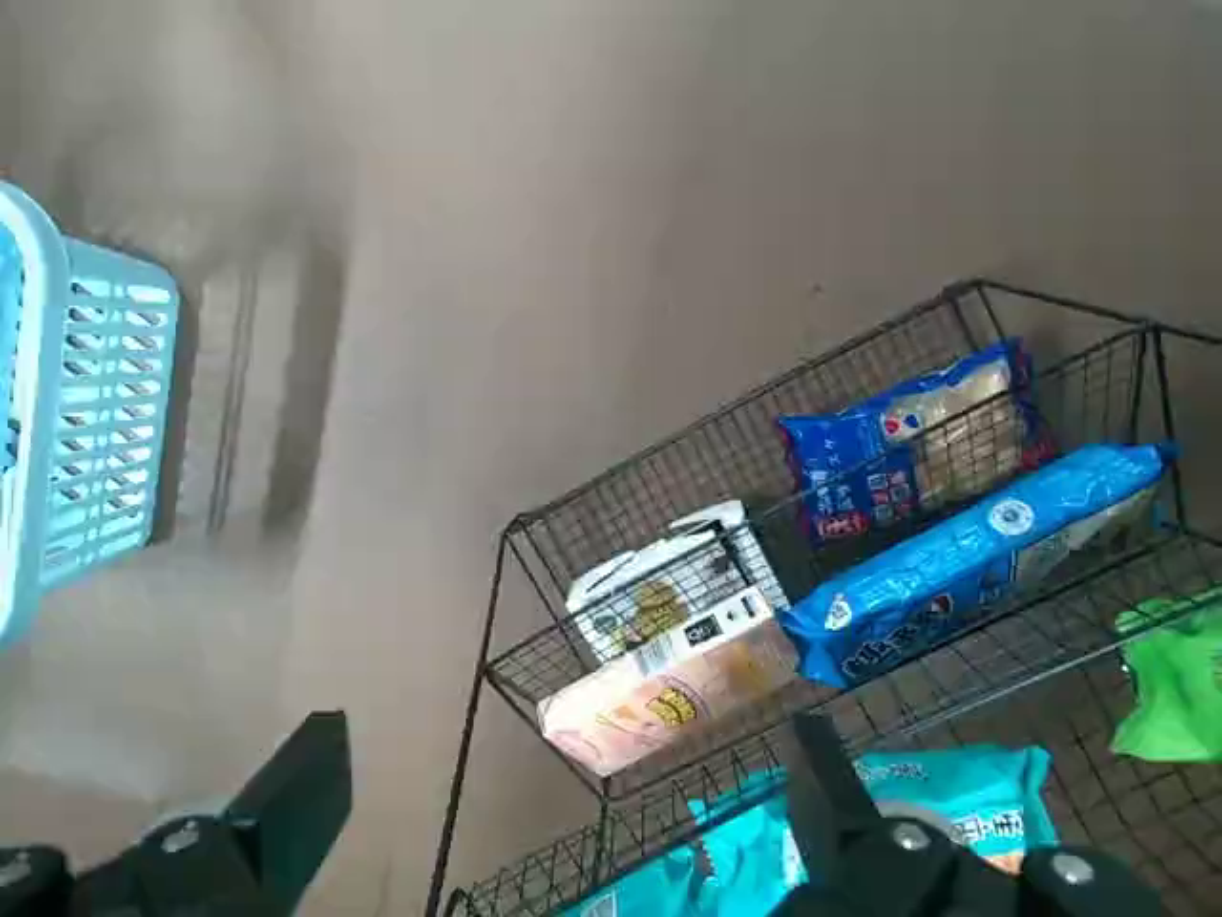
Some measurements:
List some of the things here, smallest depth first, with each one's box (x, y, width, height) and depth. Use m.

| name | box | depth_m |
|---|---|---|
| green snack bag | [1111, 588, 111, 174] | 0.230 |
| blue snack package | [855, 745, 201, 128] | 0.240 |
| blue chip bag | [687, 745, 371, 172] | 0.240 |
| blue snack package | [687, 774, 121, 141] | 0.257 |
| blue snack package | [777, 445, 388, 243] | 0.412 |
| pink snack package | [538, 586, 258, 190] | 0.433 |
| light blue plastic basket | [0, 181, 179, 459] | 0.526 |
| blue snack package | [777, 338, 275, 205] | 0.540 |
| black wire rack | [428, 281, 794, 634] | 0.575 |

